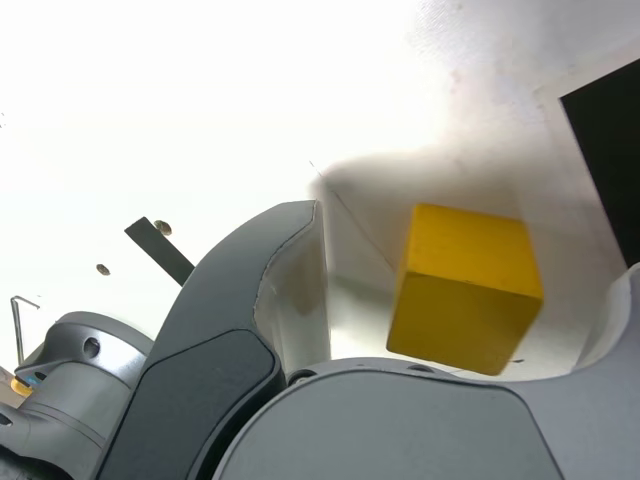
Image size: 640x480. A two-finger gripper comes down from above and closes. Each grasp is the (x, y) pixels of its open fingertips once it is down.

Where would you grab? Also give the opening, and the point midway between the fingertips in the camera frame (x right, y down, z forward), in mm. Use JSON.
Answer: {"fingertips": [[378, 316], [451, 170]], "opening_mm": 76, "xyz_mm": [36, 6, 150]}

